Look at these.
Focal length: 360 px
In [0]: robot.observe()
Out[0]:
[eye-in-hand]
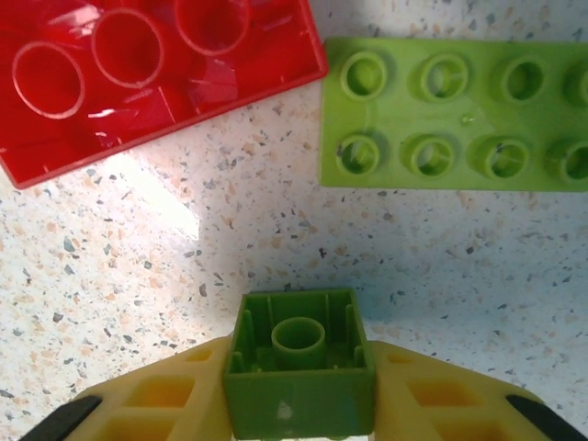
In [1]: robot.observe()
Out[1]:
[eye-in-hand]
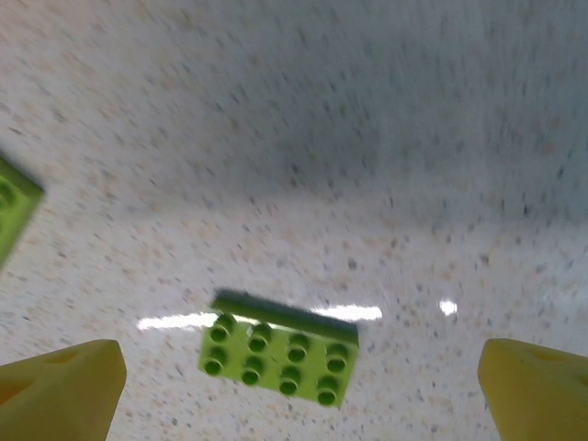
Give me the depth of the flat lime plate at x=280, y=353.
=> 14.8 centimetres.
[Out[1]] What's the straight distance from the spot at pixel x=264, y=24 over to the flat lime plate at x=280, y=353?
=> 12.6 centimetres.
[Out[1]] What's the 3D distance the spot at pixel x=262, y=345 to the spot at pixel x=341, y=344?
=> 3.2 centimetres.
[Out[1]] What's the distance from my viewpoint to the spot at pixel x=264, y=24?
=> 12.7 centimetres.
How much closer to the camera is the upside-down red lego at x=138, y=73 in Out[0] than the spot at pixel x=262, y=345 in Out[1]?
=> 8.0 centimetres.
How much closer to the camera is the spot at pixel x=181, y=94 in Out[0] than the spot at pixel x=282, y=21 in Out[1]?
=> 5.1 centimetres.
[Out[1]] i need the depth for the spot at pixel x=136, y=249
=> 15.4 centimetres.
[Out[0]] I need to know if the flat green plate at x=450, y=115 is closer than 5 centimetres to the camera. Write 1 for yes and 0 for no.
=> 0
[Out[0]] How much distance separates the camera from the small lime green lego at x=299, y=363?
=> 8.4 centimetres.
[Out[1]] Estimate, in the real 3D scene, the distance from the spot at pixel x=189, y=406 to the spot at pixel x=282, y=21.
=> 17.1 centimetres.
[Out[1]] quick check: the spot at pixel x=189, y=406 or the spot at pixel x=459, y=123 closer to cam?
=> The spot at pixel x=459, y=123.
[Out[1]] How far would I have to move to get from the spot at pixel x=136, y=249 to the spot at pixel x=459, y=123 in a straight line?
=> 13.8 centimetres.
